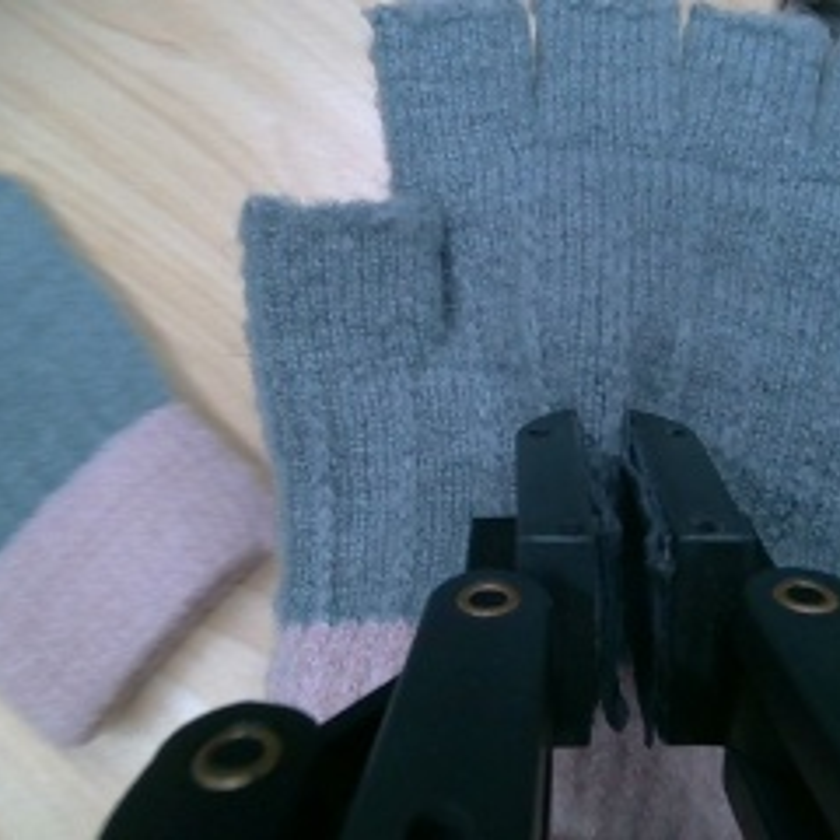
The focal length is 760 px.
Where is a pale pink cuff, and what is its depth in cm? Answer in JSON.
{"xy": [152, 533], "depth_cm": 20.3}
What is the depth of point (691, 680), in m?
0.07
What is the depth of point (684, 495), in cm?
8.0
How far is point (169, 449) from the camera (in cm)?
21.2
